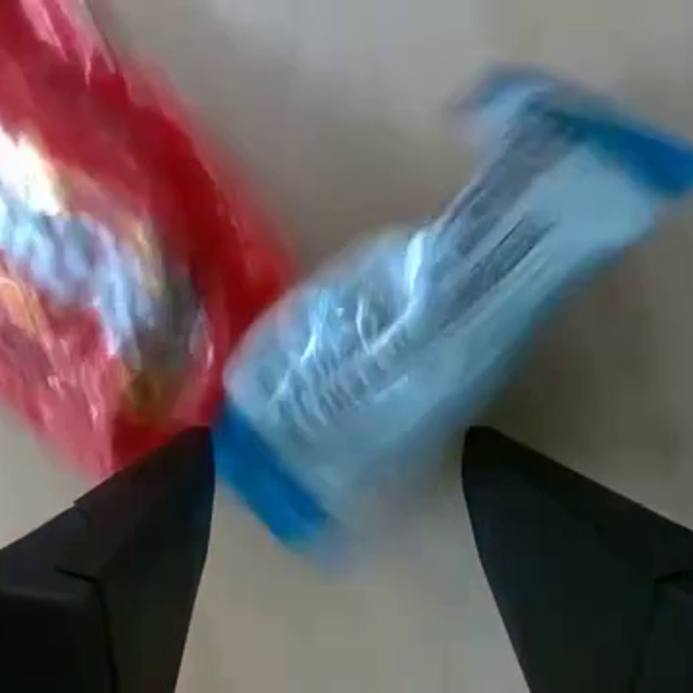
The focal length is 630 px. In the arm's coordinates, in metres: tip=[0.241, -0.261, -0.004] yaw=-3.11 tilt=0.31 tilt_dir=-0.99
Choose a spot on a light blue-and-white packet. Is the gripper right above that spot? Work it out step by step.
Light blue-and-white packet: at (439, 328)
Where the gripper would land: (346, 460)
Error right in the image ≈ 0.015 m
Error up in the image ≈ 0.024 m
Image right, in the arm's axes = (cos(yaw), sin(yaw)) = (cos(-3.11), sin(-3.11)) = (-1.000, -0.032)
Image up, in the arm's axes = (-sin(yaw), cos(yaw)) = (0.032, -1.000)
Move = error right × image right + error up × image up = 0.015 × (-1.000, -0.032) + 0.024 × (0.032, -1.000) = (-0.014, -0.024) m
New position = tip + move = (0.241, -0.261) + (-0.014, -0.024) = (0.227, -0.285) m
Length of the move = √((-0.014)² + (-0.024)²) = 0.028 m
Lined up (within 0.02 m)? 0.028 ≥ 0.02, so no
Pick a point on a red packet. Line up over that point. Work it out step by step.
Red packet: at (37, 289)
Where the gripper would land: (346, 460)
Error right in the image ≈ -0.055 m
Error up in the image ≈ 0.030 m
Image right, in the arm's axes = (cos(yaw), sin(yaw)) = (cos(-3.11), sin(-3.11)) = (-1.000, -0.032)
Image up, in the arm's axes = (-sin(yaw), cos(yaw)) = (0.032, -1.000)
Move = error right × image right + error up × image up = -0.055 × (-1.000, -0.032) + 0.030 × (0.032, -1.000) = (0.056, -0.028) m
New position = tip + move = (0.241, -0.261) + (0.056, -0.028) = (0.297, -0.289) m
Length of the move = √(0.056² + (-0.028)²) = 0.063 m
Lined up to begin with (within 0.02 m)? 0.063 ≥ 0.02, so no
